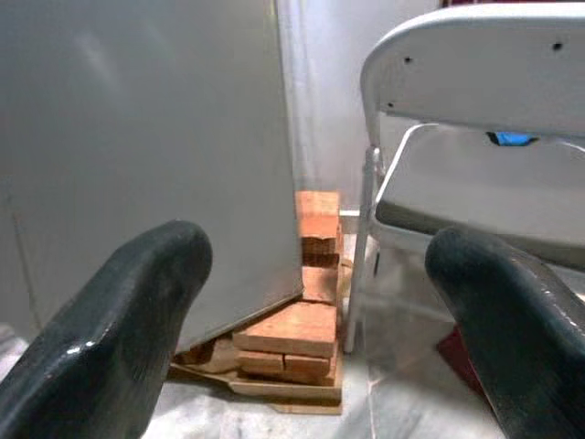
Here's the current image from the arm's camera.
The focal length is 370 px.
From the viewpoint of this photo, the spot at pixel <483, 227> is 23.7 inches away.
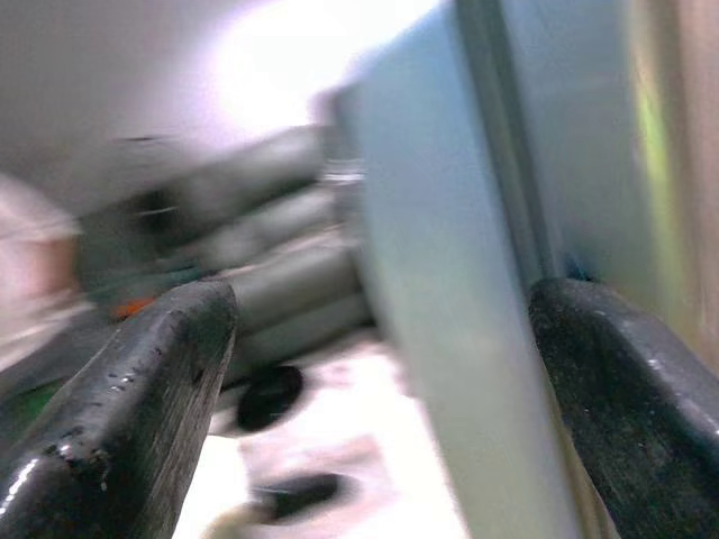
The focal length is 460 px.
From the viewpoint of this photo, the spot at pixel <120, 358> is 2.5 inches away.
